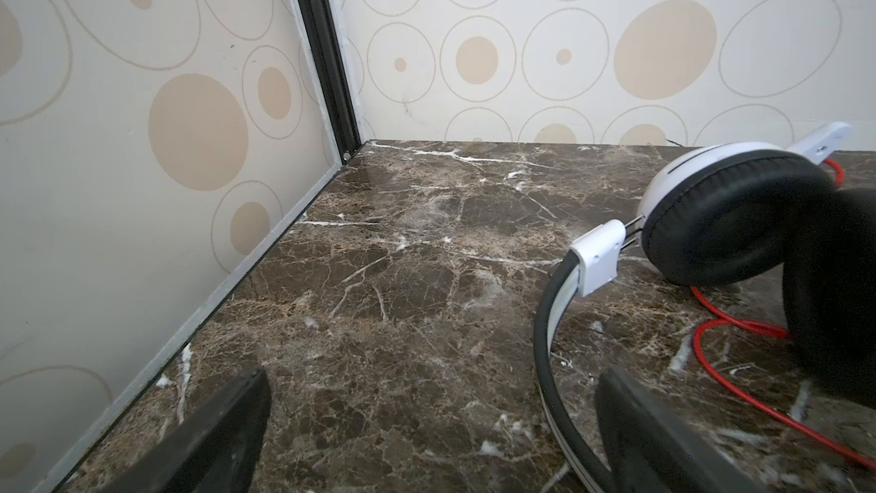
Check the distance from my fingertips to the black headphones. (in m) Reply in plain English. Right now, the black headphones is 0.231 meters from the gripper tips.
